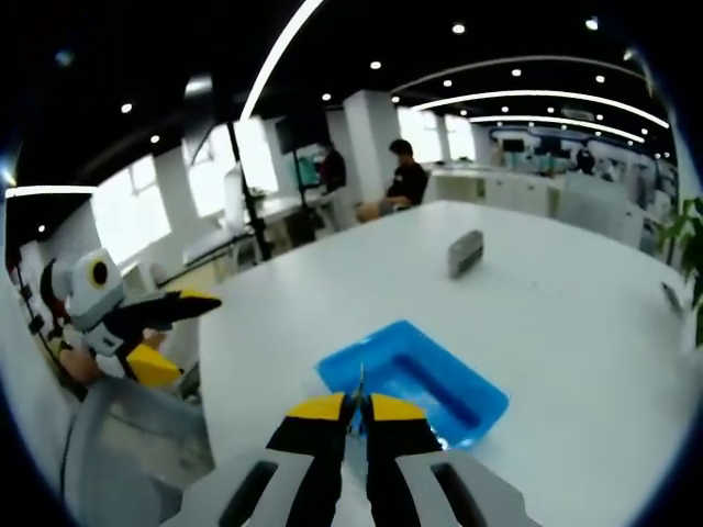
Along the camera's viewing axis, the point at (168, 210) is 2.870 m out.
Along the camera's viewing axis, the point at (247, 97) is 2.490 m out.
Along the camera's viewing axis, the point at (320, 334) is 0.371 m out.
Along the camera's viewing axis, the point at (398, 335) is 0.282 m out.
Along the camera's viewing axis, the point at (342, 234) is 0.853 m out.
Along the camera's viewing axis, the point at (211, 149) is 2.925 m out.
